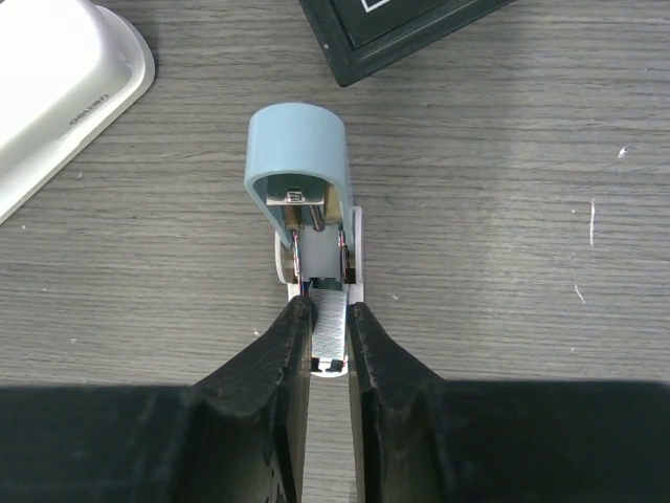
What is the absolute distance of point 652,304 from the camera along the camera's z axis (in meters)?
0.162

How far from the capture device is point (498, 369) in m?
0.173

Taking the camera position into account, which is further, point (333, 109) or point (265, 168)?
point (333, 109)

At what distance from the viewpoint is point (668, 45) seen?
0.142 m

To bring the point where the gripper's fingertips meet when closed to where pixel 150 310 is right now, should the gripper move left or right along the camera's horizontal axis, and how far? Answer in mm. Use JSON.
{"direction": "left", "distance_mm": 71}

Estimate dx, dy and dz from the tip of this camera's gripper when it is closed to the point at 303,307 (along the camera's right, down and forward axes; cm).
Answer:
(-0.7, -0.3, -1.5)

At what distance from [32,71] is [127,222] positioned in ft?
0.203

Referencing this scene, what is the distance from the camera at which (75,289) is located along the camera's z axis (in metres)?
0.180

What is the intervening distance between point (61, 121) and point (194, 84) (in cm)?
4.4

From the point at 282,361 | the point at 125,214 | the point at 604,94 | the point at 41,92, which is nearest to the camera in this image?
the point at 282,361

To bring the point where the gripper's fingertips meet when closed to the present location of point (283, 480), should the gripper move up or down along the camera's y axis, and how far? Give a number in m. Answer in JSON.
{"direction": "down", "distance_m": 0.017}

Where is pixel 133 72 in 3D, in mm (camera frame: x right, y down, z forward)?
(-66, -58, 148)

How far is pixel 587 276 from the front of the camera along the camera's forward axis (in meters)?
0.161

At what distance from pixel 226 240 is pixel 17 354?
10.7cm

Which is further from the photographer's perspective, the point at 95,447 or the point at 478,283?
the point at 478,283

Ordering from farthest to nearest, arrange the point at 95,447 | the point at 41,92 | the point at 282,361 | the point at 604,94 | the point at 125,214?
1. the point at 125,214
2. the point at 604,94
3. the point at 41,92
4. the point at 282,361
5. the point at 95,447

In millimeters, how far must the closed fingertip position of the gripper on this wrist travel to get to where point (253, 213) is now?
47

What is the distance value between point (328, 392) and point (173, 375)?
64 mm

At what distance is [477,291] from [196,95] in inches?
4.82

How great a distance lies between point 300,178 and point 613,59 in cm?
11.4

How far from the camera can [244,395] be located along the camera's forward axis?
0.239 ft

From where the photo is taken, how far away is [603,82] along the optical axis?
14.6 cm

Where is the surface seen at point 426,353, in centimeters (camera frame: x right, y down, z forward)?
(3.5, 3.9, 17.4)

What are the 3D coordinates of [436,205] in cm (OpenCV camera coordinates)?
(3.6, -1.6, 16.0)

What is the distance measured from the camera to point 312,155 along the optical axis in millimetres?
93

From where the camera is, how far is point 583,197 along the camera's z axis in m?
0.155

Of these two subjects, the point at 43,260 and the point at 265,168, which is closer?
the point at 265,168
